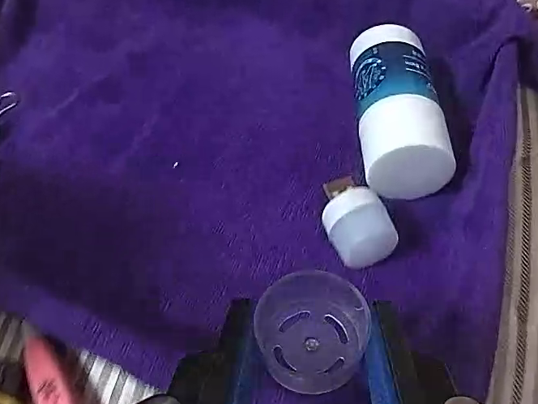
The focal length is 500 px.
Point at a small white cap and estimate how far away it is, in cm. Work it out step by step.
Pixel: (358, 224)
Opposite edges: (342, 192), (377, 262)
Apparent size = √((377 − 342)² + (262 − 192)²) = 78 px
Physical size ≈ 2.8 cm
Distance = focal length × physical size / apparent size = 500 × 2.8 / 78 = 17.9 cm
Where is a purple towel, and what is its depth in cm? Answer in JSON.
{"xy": [169, 147], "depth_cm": 22.9}
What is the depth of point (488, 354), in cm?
13.8
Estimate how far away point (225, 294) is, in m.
0.185
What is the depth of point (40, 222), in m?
0.207
